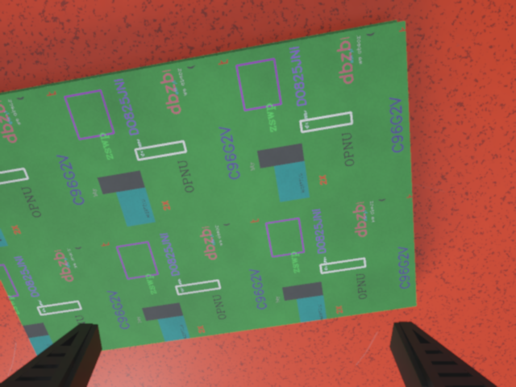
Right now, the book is seven centimetres from the gripper tips.
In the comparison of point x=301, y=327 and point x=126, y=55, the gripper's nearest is point x=301, y=327.
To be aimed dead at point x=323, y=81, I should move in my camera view up.
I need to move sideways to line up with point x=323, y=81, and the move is three centimetres to the right.
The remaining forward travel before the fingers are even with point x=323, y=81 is six centimetres.
